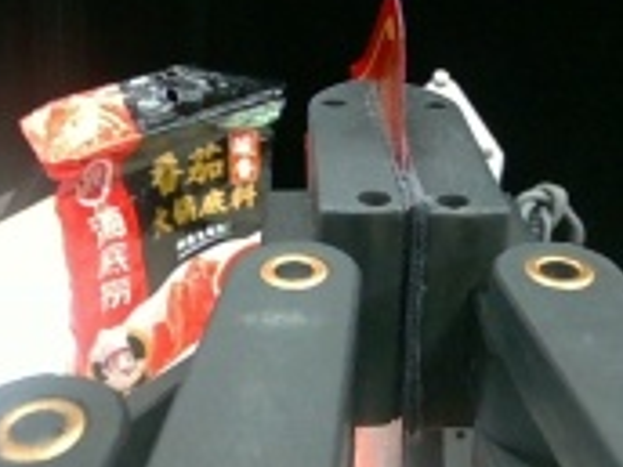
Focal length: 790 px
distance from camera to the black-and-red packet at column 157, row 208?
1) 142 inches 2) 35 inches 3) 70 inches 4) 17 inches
4)
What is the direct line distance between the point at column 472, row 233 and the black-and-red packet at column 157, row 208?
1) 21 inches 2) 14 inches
2)
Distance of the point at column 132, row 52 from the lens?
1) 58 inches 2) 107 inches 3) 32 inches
1)
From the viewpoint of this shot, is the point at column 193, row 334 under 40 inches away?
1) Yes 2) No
1)
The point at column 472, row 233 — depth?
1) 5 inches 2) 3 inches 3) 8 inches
2)
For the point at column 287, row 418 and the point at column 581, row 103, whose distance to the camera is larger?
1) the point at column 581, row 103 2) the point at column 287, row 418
1)
